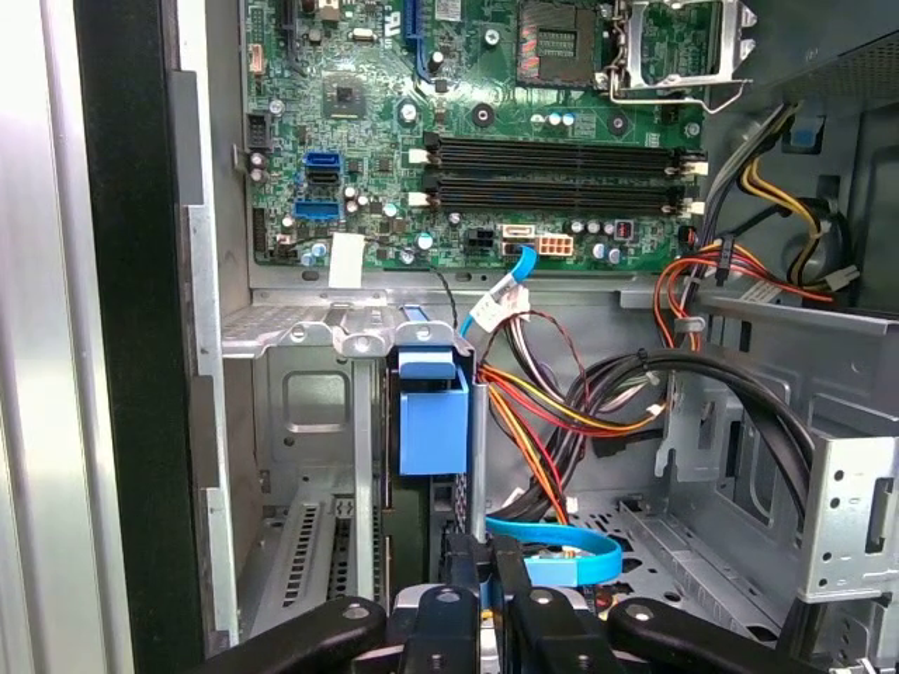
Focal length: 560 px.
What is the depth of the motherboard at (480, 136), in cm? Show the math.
Real span ≈ 24.5 cm
Edge pixels: (246, 136), (700, 136)
Span in pixels = 700 − 246 = 454 px
Depth = focal length × real span ÷ span in pixels = 560 × 24.5 ÷ 454 = 30.2 cm
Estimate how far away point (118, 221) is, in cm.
13.4
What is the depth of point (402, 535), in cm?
18.1
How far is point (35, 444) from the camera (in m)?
0.138
